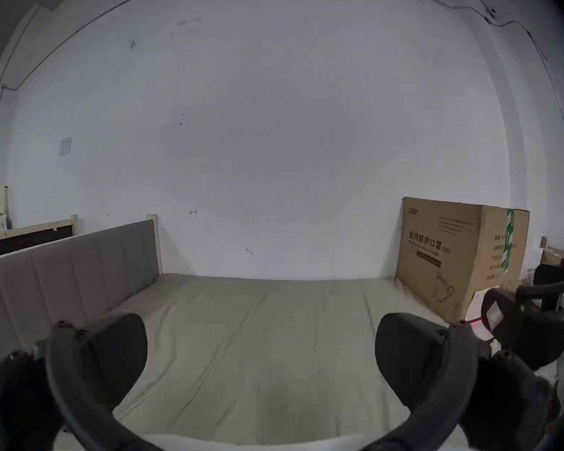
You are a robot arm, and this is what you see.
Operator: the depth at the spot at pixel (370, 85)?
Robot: I'd say 0.984 meters.
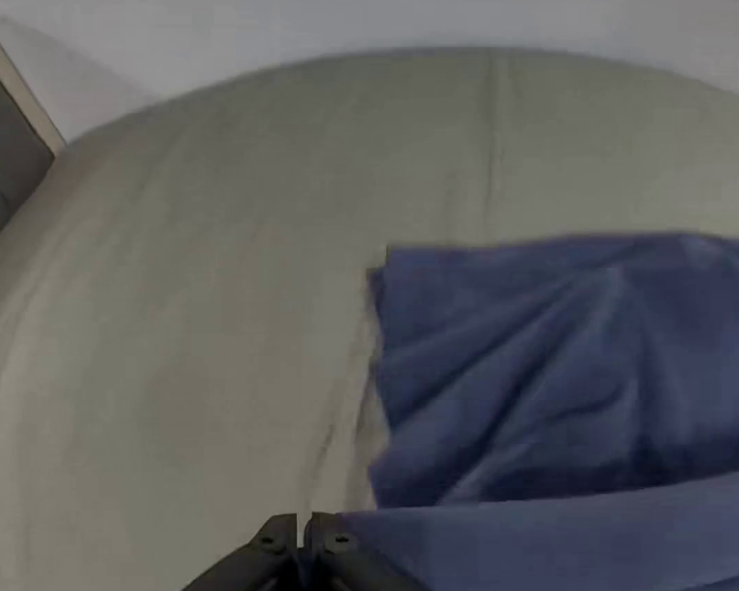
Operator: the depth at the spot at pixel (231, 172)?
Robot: I'd say 0.310 meters.
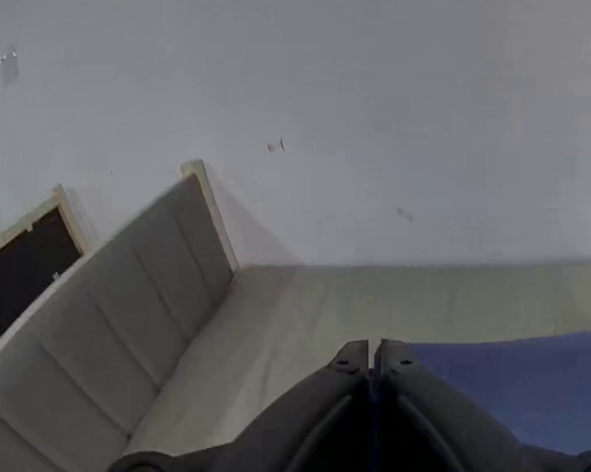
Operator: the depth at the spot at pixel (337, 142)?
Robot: I'd say 0.818 meters.
